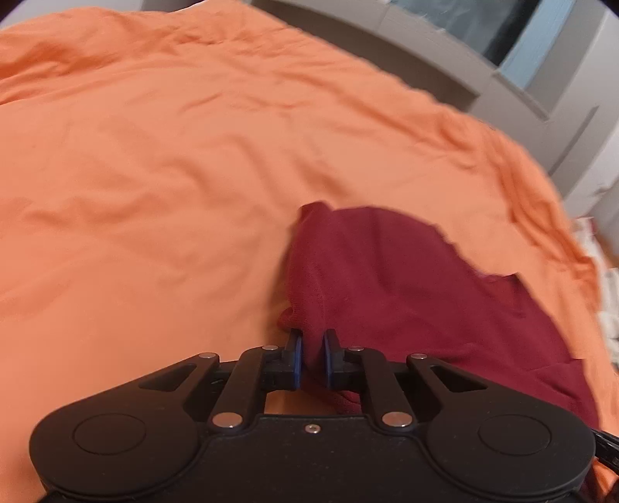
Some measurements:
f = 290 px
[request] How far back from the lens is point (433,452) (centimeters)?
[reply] It's about 4.6 cm away.
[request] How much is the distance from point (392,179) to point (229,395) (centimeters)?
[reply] The distance is about 39.7 cm.
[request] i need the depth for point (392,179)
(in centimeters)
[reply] 40.5 cm from the camera.
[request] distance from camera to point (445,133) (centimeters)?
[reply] I'd estimate 62.3 cm.
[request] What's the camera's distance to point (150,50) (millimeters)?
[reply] Its depth is about 406 mm.
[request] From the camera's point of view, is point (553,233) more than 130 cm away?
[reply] No.
